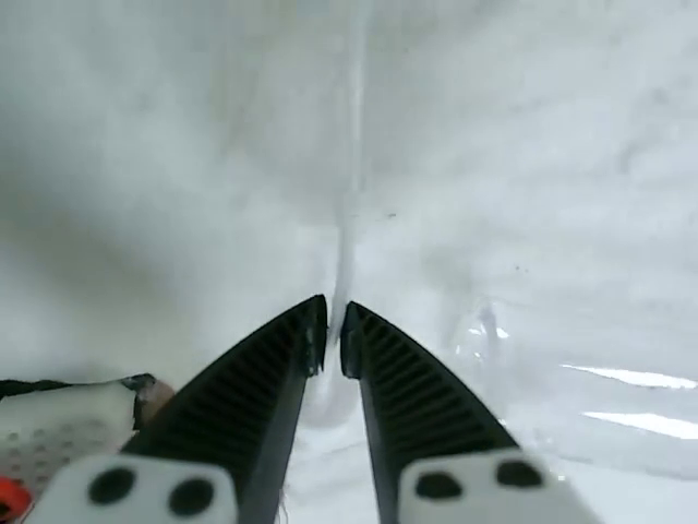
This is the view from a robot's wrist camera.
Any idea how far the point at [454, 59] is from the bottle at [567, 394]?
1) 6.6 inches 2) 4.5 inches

2)

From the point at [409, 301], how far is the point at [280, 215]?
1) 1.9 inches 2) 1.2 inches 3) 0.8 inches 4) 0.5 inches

1)

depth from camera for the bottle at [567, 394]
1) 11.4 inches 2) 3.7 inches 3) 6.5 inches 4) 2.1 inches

3)

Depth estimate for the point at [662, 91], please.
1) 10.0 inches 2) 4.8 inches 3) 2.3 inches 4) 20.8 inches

2)

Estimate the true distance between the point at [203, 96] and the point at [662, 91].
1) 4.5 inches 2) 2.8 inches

1)

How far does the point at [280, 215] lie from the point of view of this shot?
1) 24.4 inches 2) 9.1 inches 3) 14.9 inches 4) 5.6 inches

4)

